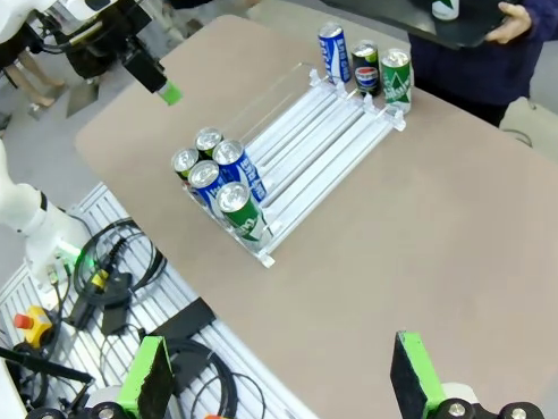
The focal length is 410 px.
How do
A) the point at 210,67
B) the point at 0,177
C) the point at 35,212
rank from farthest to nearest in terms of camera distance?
1. the point at 210,67
2. the point at 35,212
3. the point at 0,177

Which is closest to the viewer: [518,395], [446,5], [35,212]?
[518,395]

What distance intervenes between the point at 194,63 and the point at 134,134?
0.858 feet

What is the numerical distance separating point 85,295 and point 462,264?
0.813 metres

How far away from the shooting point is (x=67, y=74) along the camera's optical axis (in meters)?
3.198

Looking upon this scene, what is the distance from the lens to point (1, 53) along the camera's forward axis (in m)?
2.398

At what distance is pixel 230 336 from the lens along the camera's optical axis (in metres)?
0.800

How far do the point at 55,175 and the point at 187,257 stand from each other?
7.409 feet

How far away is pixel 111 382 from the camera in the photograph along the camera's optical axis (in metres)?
0.807

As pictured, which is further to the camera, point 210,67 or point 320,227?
point 210,67

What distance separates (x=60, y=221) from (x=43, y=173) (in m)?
2.004

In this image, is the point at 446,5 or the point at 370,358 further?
the point at 446,5

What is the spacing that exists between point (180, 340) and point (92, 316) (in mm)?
269

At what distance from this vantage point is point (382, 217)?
68.0 centimetres

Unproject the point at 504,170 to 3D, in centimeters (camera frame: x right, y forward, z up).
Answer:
(40.0, 65.8, 7.0)

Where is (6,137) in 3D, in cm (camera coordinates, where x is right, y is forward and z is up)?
(-239.0, 302.7, 62.8)

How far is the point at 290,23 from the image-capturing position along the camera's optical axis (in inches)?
100.71

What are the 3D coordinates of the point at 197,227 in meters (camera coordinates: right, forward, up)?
(-0.154, 0.773, -0.034)

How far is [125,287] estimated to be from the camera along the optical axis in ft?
2.995

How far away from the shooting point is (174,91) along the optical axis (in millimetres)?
527

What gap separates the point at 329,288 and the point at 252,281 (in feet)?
0.433

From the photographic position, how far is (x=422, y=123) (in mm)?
755

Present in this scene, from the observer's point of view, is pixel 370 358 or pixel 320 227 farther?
pixel 320 227
